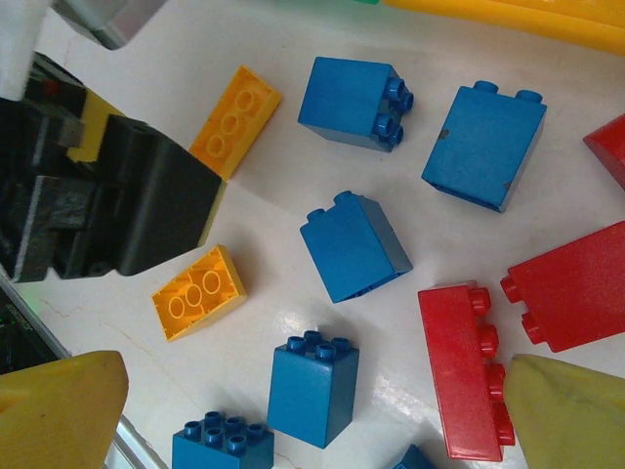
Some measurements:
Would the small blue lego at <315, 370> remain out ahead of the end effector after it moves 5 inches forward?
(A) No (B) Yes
A

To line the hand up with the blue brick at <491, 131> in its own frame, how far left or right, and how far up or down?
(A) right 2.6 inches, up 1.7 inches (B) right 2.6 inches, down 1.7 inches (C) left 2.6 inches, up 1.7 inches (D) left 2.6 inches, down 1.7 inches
A

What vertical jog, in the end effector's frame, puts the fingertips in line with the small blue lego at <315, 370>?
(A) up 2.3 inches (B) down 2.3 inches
B

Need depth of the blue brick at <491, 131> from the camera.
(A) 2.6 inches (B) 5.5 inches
B

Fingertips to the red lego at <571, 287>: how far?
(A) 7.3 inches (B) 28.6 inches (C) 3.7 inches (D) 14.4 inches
C

